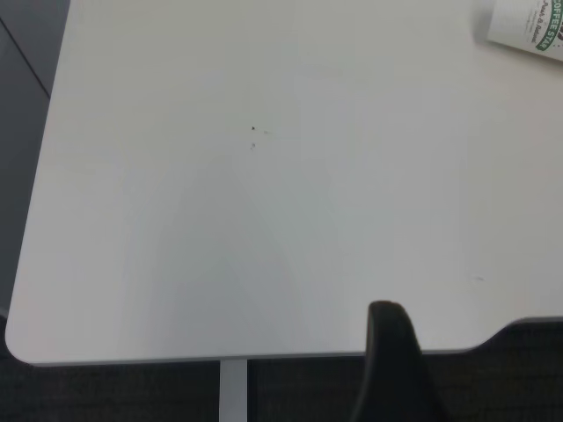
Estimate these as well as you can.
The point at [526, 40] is 2.1 cm above the work surface.
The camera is 48.0 cm above the work surface.
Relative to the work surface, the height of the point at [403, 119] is 0.0 cm.
